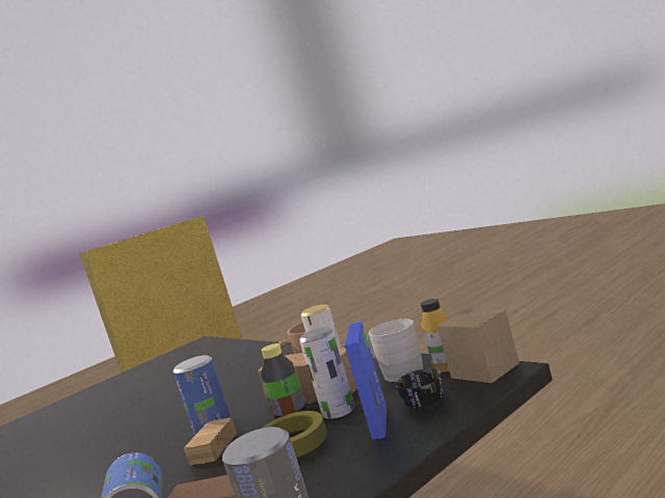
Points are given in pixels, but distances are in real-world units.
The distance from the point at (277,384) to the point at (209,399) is 13 cm.
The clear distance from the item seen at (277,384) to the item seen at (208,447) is 6 cm.
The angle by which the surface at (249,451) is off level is 1°.
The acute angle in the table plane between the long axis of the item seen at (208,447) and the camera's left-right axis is 76°.
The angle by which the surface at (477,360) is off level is 90°.
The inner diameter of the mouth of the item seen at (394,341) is 7 cm.
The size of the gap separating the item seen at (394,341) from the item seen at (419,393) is 5 cm.
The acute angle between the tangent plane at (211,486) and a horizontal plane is 0°.
